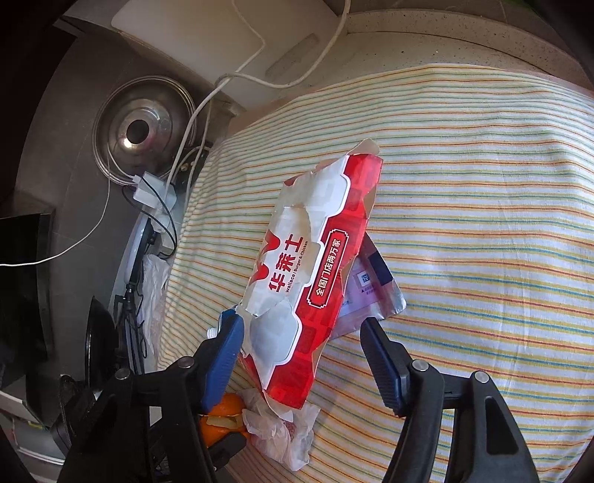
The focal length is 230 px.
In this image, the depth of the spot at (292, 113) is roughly 0.246 m.
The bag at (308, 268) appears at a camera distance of 0.107 m.
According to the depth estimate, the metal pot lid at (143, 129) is 0.394 m from the camera.
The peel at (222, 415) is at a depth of 0.148 m.
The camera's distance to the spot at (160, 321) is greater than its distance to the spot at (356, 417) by 0.218 m.
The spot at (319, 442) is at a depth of 0.117 m.
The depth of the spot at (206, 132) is 0.381 m.
